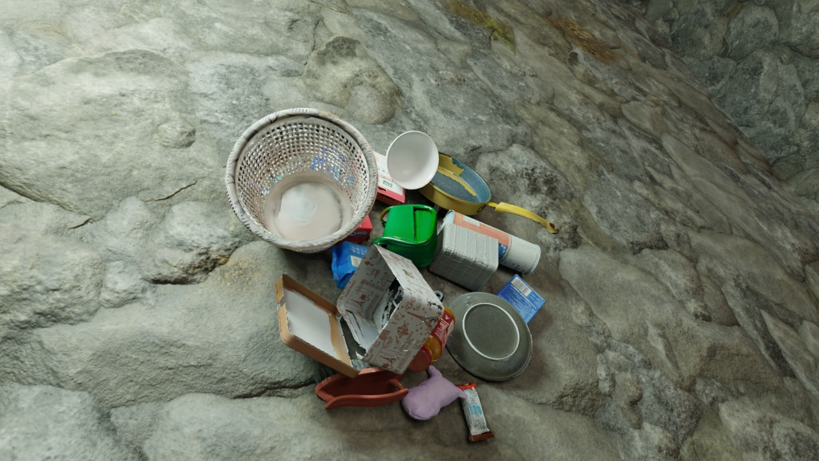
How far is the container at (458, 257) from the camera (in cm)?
116.5
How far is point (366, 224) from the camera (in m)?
1.11
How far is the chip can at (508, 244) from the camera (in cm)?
124.6
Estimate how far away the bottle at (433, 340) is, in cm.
97.4
